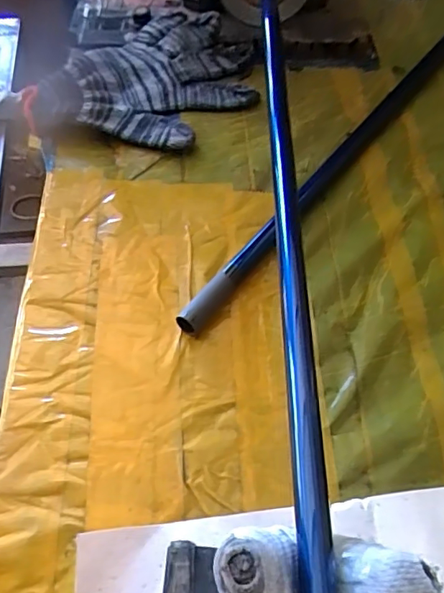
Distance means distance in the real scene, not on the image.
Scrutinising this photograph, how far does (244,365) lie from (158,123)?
204 mm

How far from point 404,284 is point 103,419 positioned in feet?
0.668

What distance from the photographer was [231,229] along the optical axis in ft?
1.181

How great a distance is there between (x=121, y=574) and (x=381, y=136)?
34.6 cm

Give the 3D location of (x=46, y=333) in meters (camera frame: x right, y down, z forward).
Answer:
(-0.108, 0.023, 0.312)

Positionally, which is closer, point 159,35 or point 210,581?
point 210,581

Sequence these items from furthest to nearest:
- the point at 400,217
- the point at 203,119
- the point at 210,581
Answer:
the point at 203,119, the point at 400,217, the point at 210,581

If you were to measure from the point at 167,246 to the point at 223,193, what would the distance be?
0.061m

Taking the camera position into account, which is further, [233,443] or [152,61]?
[152,61]

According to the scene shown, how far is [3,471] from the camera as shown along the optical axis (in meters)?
0.263

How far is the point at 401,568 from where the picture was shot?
0.156 m

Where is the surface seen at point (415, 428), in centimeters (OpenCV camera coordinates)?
(10.3, 7.1, 28.3)

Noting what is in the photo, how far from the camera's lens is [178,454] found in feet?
0.891

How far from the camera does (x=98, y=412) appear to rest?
0.929ft

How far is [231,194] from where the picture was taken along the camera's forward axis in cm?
37.4

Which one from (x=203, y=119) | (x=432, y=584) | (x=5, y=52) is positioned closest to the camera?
(x=432, y=584)

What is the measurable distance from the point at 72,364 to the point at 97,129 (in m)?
0.186

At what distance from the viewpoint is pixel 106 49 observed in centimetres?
44.5

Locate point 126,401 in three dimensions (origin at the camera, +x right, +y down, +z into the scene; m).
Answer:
(-0.054, 0.059, 0.286)

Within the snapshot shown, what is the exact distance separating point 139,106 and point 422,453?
1.023ft

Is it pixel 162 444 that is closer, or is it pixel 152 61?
pixel 162 444

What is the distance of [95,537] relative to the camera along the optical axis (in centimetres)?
23.5

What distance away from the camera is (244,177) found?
0.381m
